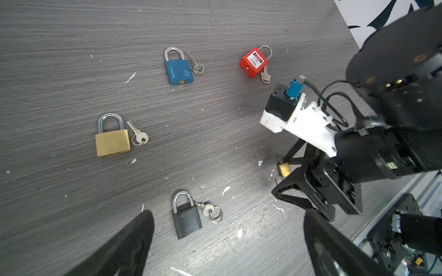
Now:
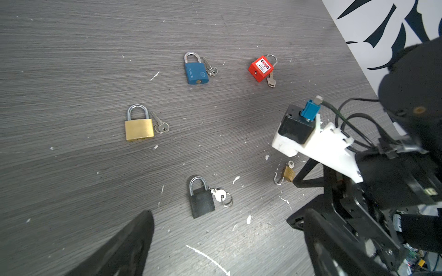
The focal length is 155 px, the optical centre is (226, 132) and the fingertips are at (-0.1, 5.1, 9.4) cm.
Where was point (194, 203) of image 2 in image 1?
[178, 222]
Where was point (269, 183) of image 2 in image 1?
[262, 191]
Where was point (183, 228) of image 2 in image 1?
[167, 249]
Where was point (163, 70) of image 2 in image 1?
[140, 70]
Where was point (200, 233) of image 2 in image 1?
[186, 252]
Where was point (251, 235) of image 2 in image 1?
[242, 250]
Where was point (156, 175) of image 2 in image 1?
[134, 193]
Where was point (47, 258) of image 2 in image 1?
out of view
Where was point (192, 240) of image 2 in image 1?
[177, 261]
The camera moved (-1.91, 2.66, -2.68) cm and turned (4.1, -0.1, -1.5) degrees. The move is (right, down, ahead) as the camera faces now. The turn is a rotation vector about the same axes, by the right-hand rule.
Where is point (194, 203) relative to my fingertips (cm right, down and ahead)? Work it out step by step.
Match in image 1: (178, 222)
Lens distortion: small
Without the rotation = (178, 222) rotated by (-4.1, 0.1, 1.5) degrees = (174, 236)
Disparity in y = 236 - 203 = 33 px
Pixels from centre = 236 - 132 = 104 px
Depth = (focal length * move down - pixels from centre * move ahead) / disparity = (155 * 2.66 - 104 * (-2.68)) / 33 = (412.3 - (-278.72)) / 33 = 691.02 / 33 = 20.9 cm
Right of the camera ~ -4.4 cm
Down from the camera ~ 9.0 cm
From the fingertips = (right, down, depth) - fingertips = (-4.4, 9.0, 20.9) - (-0.1, 5.1, 9.4) = (-4.3, 3.9, 11.5) cm
Between the fingers? no
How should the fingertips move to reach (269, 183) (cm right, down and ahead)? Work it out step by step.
Match in image 1: (262, 191)
Lens distortion: small
Without the rotation = (262, 191) rotated by (-4.1, 0.1, 1.5) degrees = (262, 205)
Disparity in y = 205 - 183 = 22 px
Pixels from centre = 205 - 132 = 73 px
Depth = (focal length * move down - pixels from centre * move ahead) / disparity = (155 * 2.66 - 73 * (-2.68)) / 22 = (412.3 - (-195.64)) / 22 = 607.94 / 22 = 27.6 cm
Right of the camera ~ 7.7 cm
Down from the camera ~ 8.5 cm
From the fingertips = (right, down, depth) - fingertips = (7.7, 8.5, 27.6) - (-0.1, 5.1, 9.4) = (7.8, 3.4, 18.2) cm
Between the fingers? no
